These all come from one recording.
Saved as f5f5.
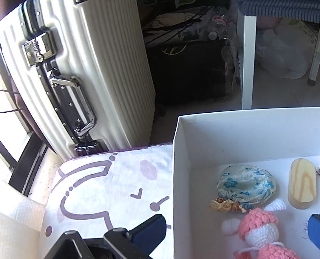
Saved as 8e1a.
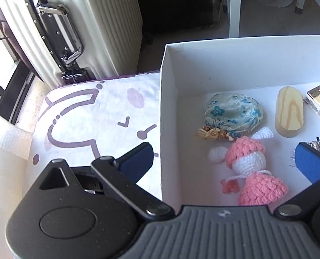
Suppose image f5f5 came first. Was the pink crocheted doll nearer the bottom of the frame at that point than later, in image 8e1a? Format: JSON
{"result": "yes"}
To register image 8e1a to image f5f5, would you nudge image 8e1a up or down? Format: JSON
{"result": "down"}
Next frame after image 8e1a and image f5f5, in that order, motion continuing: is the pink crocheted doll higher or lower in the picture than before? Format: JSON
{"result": "lower"}
